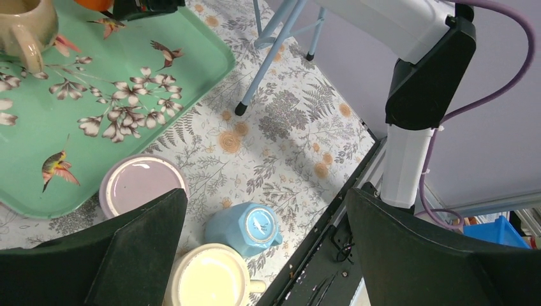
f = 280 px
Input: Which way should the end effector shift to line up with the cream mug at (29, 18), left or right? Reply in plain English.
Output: My answer: left.
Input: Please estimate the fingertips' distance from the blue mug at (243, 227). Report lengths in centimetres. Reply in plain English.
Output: About 22.4 cm.
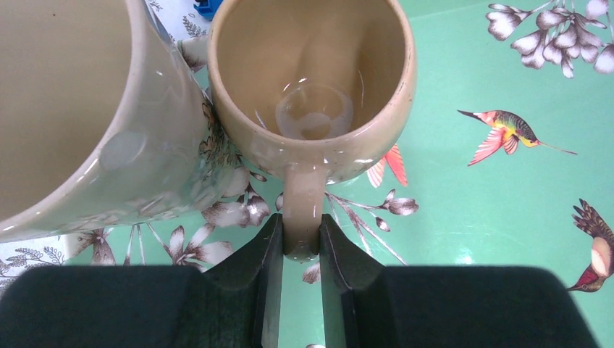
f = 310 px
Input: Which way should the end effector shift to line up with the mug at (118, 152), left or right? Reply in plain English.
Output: My answer: left.
